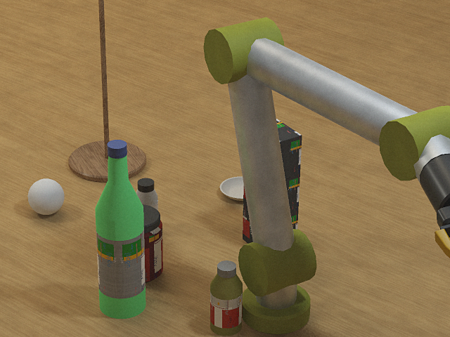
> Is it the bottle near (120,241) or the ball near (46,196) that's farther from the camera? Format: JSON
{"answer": "ball"}
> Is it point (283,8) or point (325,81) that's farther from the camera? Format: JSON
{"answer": "point (283,8)"}
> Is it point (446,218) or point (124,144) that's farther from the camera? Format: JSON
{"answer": "point (124,144)"}
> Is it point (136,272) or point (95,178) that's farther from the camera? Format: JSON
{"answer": "point (95,178)"}
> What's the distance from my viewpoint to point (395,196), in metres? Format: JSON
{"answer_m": 2.3}
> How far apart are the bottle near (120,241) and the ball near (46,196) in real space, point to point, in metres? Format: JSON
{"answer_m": 0.4}
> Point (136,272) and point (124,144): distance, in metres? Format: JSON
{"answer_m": 0.2}
